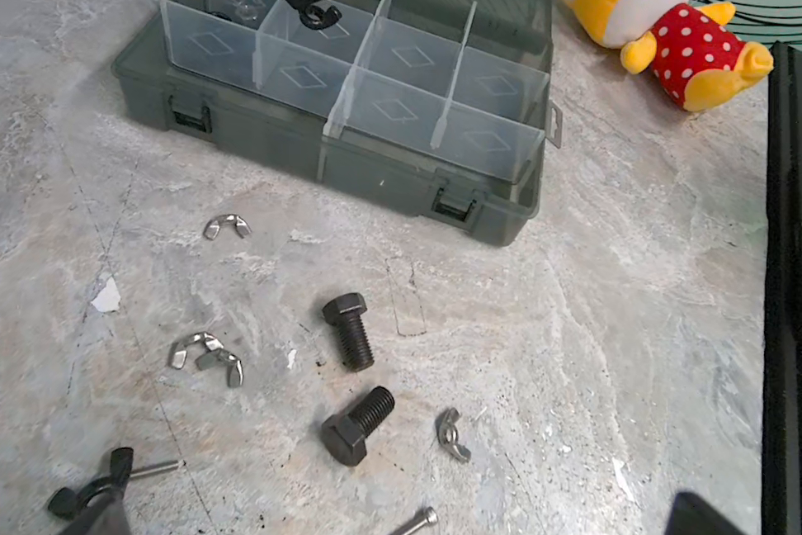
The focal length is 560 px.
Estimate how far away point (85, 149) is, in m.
0.382
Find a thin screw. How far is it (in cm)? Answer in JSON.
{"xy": [423, 521], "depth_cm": 28.7}
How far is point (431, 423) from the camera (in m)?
0.321
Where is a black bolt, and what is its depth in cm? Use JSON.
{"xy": [346, 428], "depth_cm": 28.8}
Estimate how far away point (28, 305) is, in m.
0.314
